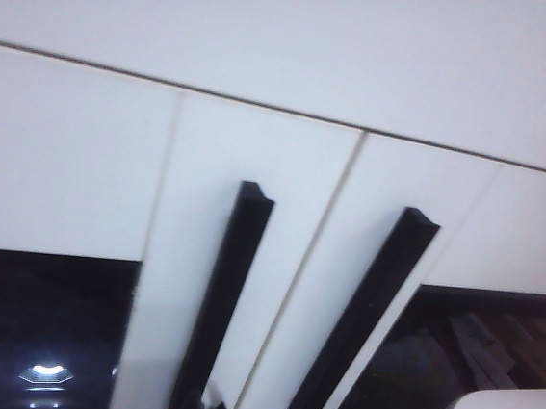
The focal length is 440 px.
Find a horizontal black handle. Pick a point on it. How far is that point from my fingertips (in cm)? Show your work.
Where the fingertips would meet: at (203, 407), depth ≈ 9.5 cm
Horizontal black handle: at (414, 231), depth ≈ 17.7 cm
Ahead = object depth - fingertip depth = 17.7 - 9.5 = 8.2 cm
Right of the fingertips ≈ 7.7 cm
Down from the fingertips ≈ -3.8 cm
Distance = √(ahead² + right² + down²) = √(8.2² + 7.7² + (-3.8)²) = 11.9 cm
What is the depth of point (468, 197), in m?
0.195
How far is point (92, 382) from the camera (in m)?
0.203
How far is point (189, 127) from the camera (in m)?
0.143
